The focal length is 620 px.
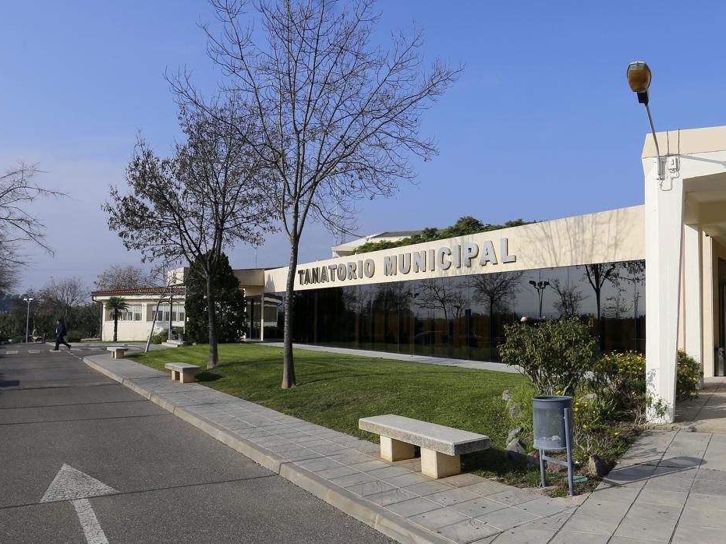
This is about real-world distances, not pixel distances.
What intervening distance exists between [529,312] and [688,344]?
19.6 ft

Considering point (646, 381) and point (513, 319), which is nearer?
point (646, 381)

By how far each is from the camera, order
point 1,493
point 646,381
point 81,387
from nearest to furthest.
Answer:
1. point 1,493
2. point 646,381
3. point 81,387

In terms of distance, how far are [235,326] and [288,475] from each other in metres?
28.3

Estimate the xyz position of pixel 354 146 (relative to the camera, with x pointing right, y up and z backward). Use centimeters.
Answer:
(-18, 277, -1375)

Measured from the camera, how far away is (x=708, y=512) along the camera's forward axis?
5126 millimetres

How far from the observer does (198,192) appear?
62.1 ft

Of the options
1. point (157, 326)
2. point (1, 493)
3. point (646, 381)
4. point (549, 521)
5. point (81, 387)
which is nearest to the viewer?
point (549, 521)

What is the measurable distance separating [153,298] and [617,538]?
55816mm

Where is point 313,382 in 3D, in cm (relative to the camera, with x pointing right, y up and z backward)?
(-110, -250, -1416)

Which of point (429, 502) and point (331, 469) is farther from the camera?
point (331, 469)

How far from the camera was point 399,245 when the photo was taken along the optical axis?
29700 millimetres

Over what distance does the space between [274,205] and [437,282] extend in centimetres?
860

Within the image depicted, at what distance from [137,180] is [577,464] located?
54.0 ft

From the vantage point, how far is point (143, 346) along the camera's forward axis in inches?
1490

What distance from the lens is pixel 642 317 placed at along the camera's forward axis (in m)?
15.0

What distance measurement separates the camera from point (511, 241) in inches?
739

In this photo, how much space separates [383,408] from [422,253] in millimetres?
13246

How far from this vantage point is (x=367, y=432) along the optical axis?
929cm

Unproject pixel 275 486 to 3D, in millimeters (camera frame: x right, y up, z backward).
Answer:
(-975, -2419, -7068)

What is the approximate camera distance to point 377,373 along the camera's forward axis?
49.4 ft

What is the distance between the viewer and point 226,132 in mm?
15310

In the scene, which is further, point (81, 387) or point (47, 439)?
point (81, 387)
